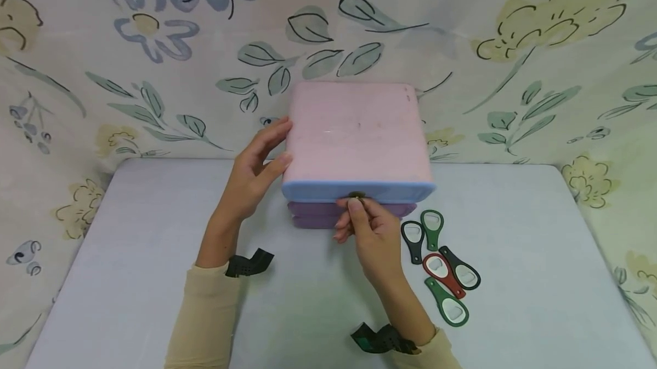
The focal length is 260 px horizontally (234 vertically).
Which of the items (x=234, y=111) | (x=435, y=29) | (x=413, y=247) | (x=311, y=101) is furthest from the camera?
(x=413, y=247)

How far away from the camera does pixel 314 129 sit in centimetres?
35.6

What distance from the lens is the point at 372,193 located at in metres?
0.341

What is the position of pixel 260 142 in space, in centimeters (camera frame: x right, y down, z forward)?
(-9.0, -6.3, 34.2)

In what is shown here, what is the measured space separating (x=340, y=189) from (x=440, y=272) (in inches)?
11.64

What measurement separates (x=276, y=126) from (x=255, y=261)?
8.37 inches

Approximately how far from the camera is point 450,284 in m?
0.463

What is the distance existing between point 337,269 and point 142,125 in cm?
45.8

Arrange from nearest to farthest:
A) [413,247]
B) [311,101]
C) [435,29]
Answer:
[435,29] < [311,101] < [413,247]

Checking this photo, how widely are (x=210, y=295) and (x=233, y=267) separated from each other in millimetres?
47

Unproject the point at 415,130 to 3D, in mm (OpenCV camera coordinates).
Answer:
(119, -83, 352)

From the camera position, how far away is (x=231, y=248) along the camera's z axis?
35.7 centimetres

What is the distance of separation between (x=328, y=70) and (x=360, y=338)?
1.362ft

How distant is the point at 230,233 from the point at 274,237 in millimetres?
164

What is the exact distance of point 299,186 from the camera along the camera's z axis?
330 mm

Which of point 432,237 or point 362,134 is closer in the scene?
point 362,134

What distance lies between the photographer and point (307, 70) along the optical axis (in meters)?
0.372

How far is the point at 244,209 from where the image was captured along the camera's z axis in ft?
1.086

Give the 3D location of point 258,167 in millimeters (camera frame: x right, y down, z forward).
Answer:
(-96, -27, 354)

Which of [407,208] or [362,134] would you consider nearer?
[362,134]

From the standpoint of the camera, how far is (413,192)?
0.340m

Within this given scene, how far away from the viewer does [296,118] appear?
14.42 inches

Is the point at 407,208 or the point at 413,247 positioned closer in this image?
the point at 407,208
